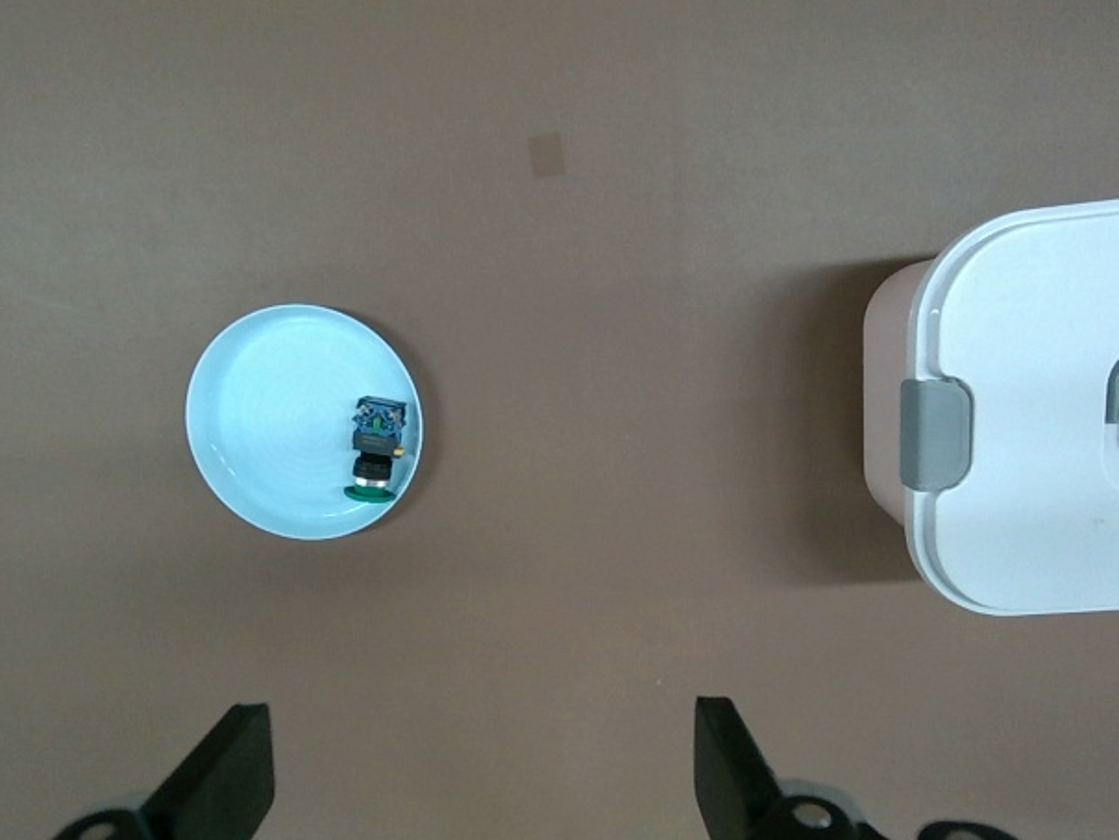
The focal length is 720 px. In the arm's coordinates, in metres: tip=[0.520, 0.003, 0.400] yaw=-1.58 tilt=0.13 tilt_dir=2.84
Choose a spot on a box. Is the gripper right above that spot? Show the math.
Box: pixel (1025, 417)
Where the gripper would land: (538, 412)
Error right in the picture ≈ 0.279 m
Error up in the picture ≈ 0.019 m
Picture right, in the arm's axes = (cos(yaw), sin(yaw)) = (cos(-1.58), sin(-1.58)) = (-0.009, -1.000)
Picture up, in the arm's axes = (-sin(yaw), cos(yaw)) = (1.000, -0.009)
Move = error right · picture right + error up · picture up = 0.279 · (-0.009, -1.000) + 0.019 · (1.000, -0.009) = (0.016, -0.279) m
Goal = tip + move = (0.520, 0.003) + (0.016, -0.279) = (0.536, -0.276) m
Distance to move = √(0.016² + (-0.279)²) = 0.279 m
Lined up (within 0.02 m)? 0.279 ≥ 0.02, so no
